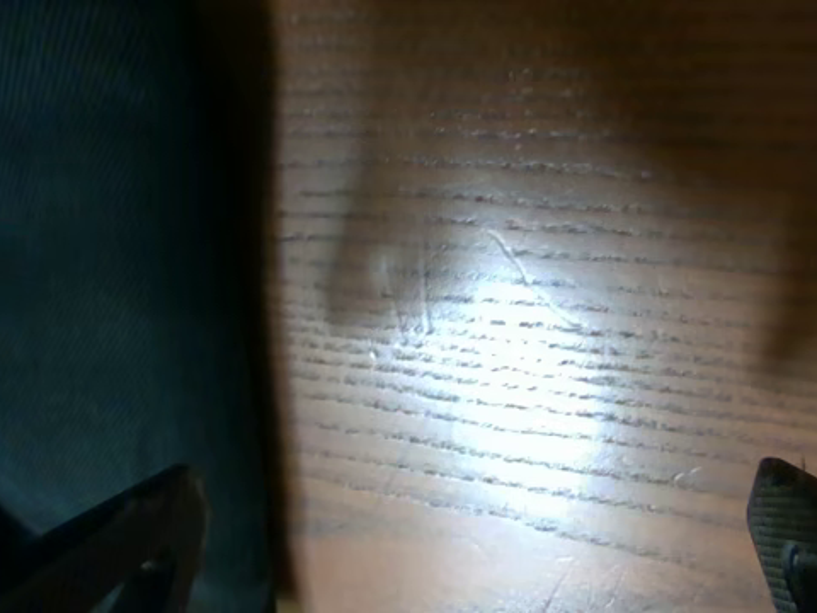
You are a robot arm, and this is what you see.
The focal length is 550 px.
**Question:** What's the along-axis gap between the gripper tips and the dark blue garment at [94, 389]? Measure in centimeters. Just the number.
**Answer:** 3.9

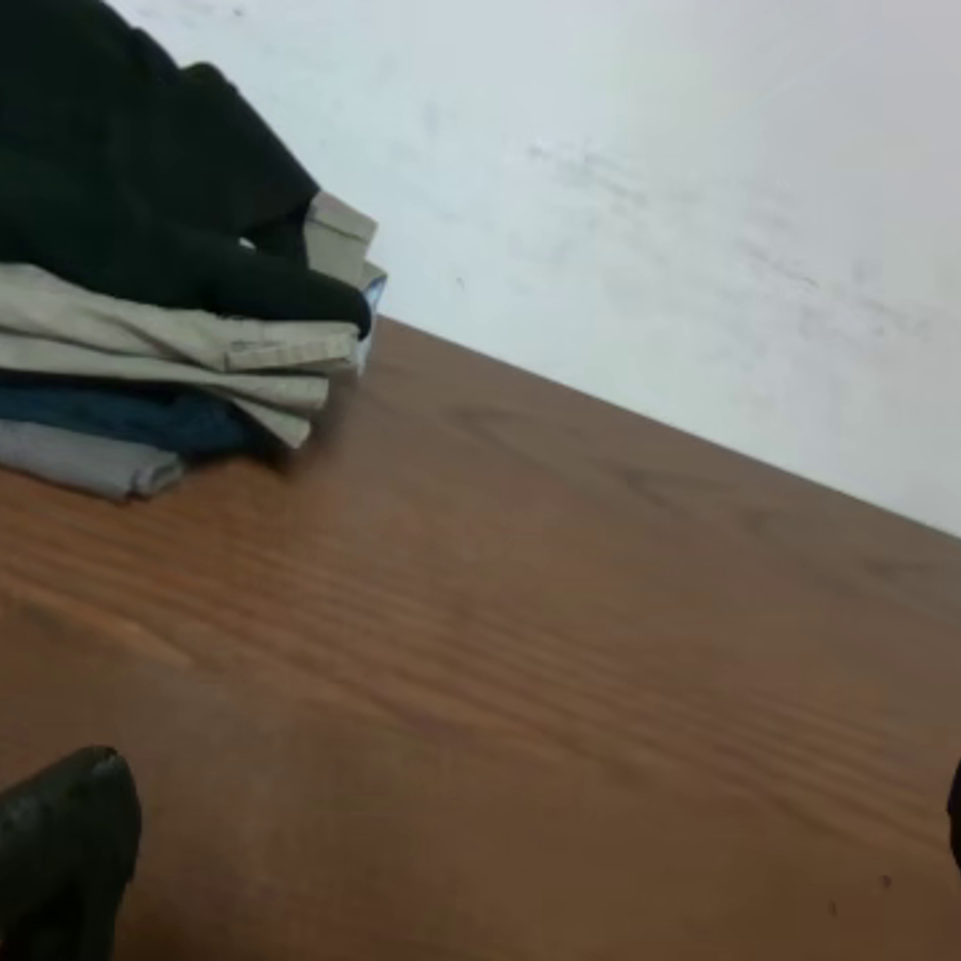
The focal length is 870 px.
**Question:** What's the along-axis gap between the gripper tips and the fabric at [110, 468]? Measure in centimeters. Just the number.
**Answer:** 23.3

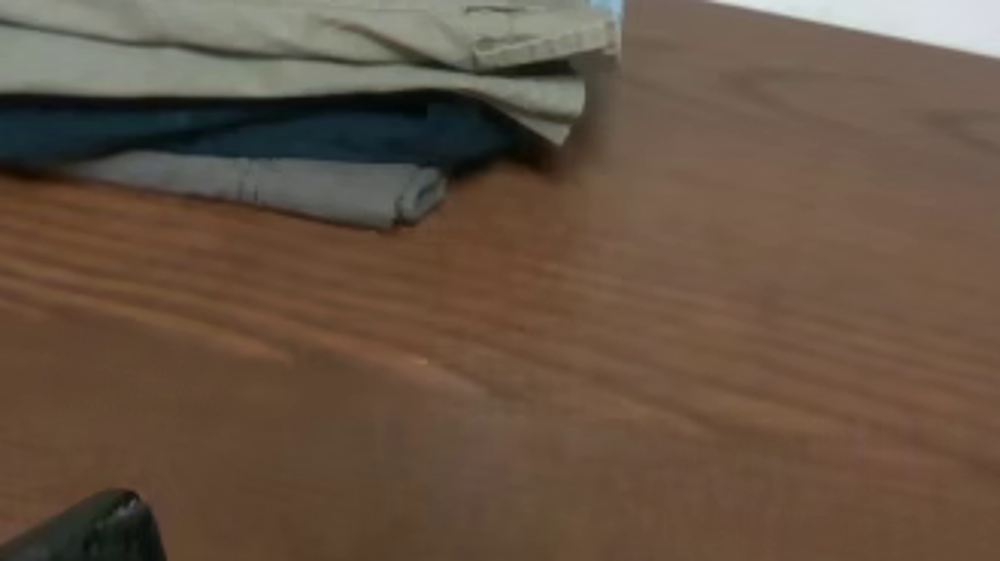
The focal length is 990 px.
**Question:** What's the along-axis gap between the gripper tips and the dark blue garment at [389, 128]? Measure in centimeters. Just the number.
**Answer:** 26.7

